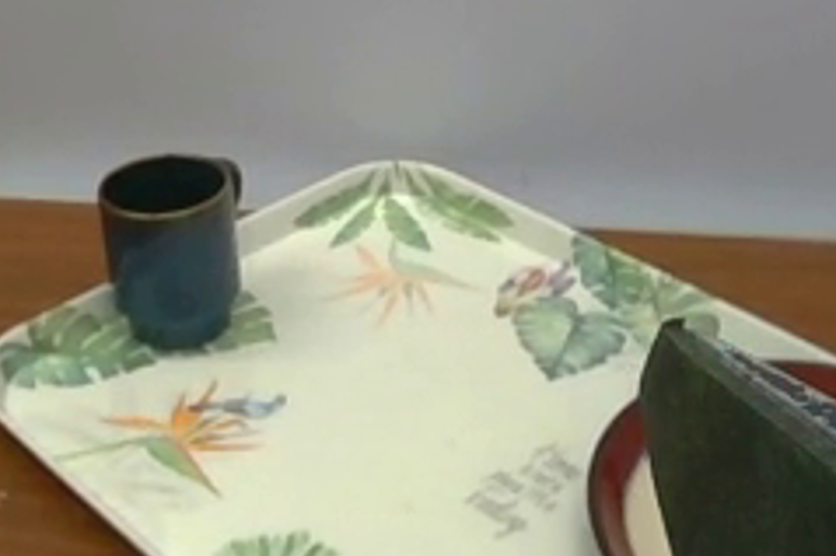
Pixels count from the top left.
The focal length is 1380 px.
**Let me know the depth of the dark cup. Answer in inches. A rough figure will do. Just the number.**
27

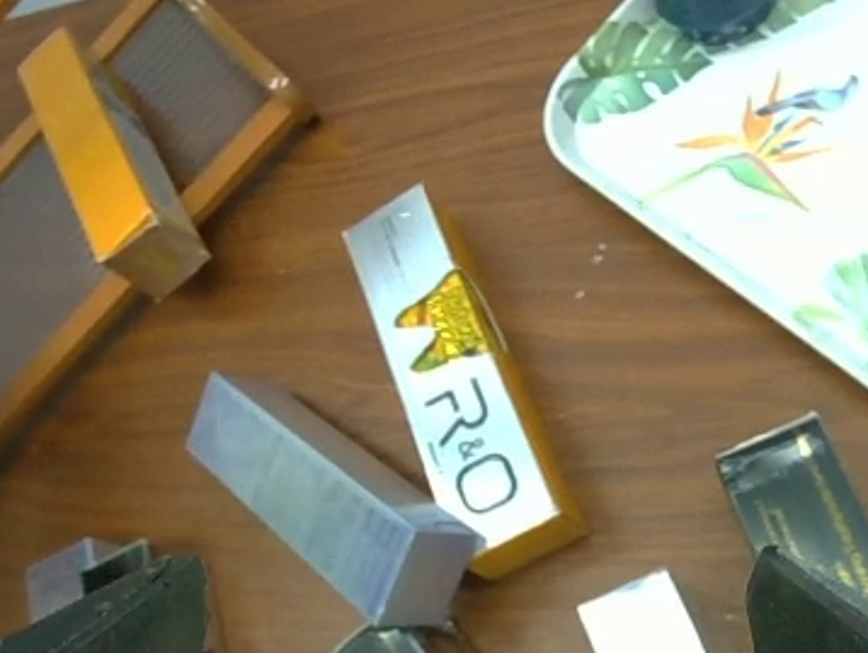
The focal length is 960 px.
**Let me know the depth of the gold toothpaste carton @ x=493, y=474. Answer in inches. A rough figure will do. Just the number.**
16

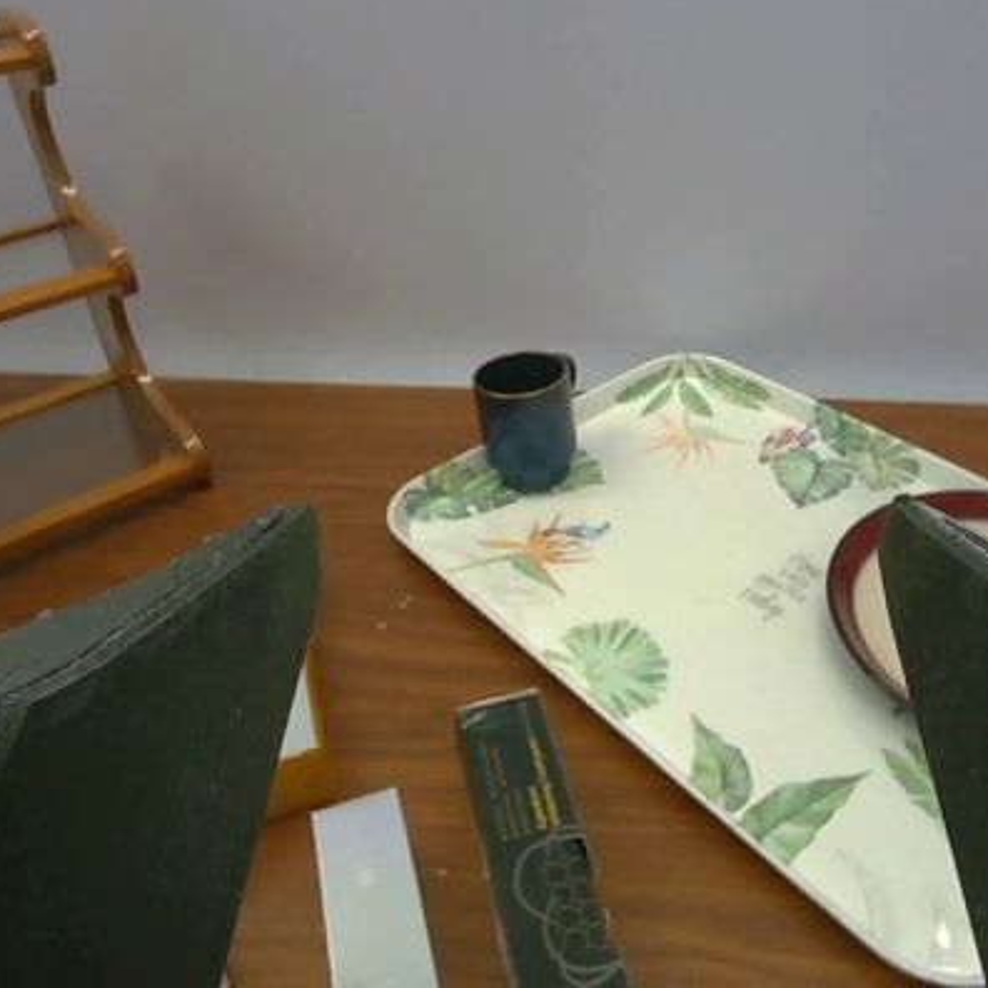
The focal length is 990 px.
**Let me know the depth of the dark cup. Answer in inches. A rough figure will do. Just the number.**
27

